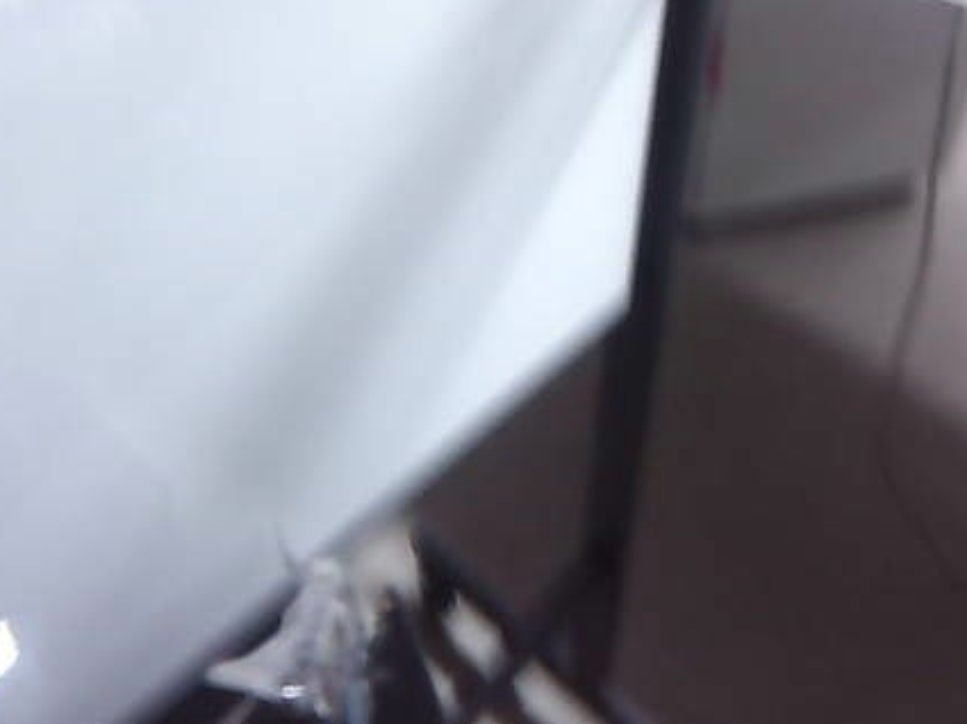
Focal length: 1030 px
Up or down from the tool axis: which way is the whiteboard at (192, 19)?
down
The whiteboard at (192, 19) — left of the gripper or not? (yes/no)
Yes
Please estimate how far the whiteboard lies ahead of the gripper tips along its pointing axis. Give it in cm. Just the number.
29.6
